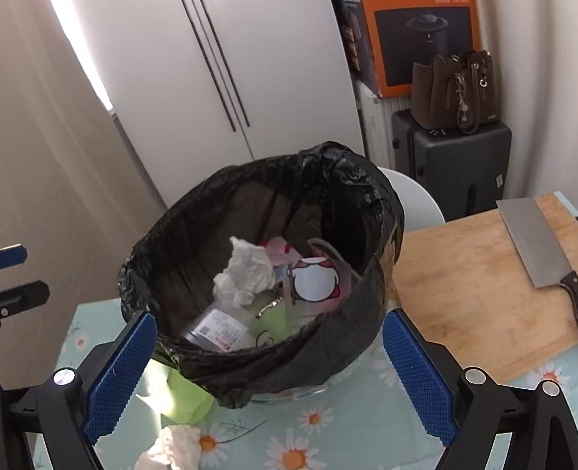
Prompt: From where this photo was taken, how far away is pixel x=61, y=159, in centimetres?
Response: ~76.0 centimetres

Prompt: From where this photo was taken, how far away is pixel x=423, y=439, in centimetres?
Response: ~24.2 centimetres

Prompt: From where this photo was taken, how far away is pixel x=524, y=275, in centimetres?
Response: ~31.7 centimetres

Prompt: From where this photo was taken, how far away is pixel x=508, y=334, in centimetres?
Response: ~27.6 centimetres

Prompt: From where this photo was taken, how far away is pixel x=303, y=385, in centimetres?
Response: ~21.8 centimetres

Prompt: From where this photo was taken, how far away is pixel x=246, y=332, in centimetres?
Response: ~25.9 centimetres

